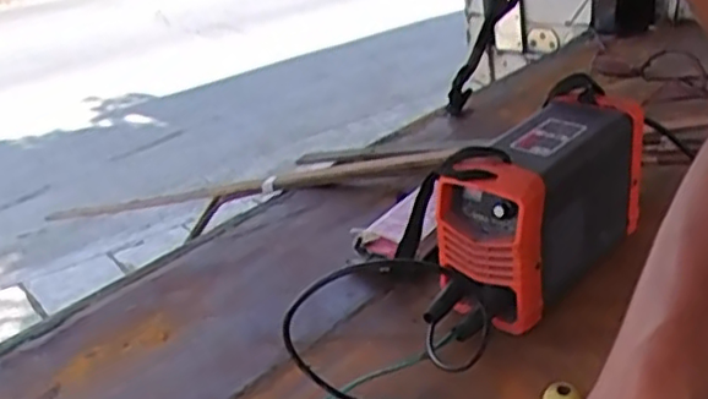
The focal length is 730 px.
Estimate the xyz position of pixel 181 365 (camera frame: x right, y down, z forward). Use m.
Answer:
(-0.177, 0.171, 0.755)

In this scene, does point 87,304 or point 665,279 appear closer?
point 665,279

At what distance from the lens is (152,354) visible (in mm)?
779

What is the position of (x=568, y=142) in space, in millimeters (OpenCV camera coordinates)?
(217, -58, 742)

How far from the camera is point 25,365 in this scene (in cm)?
79.2

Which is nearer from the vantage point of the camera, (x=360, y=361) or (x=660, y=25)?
(x=360, y=361)

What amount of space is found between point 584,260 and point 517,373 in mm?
167

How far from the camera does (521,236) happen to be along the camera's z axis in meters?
0.673

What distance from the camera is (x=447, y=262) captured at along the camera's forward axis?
752mm

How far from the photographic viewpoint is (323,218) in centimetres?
101.4

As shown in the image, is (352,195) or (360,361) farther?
(352,195)

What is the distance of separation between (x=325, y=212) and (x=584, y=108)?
15.36 inches

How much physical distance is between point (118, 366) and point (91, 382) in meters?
0.031

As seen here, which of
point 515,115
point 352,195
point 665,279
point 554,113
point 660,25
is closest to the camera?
point 665,279

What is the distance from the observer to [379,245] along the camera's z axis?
84.2cm

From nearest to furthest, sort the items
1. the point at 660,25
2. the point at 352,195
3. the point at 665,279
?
1. the point at 665,279
2. the point at 352,195
3. the point at 660,25

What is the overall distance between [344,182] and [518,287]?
1.466 ft

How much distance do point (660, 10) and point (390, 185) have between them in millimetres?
922

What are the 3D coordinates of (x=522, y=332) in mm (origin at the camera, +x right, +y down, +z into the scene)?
(167, 132, 728)

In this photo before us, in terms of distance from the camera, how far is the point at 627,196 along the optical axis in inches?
31.99

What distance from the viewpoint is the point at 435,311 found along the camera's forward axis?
0.721 m

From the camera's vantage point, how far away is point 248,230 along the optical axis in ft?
3.273

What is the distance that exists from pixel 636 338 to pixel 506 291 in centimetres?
40.2
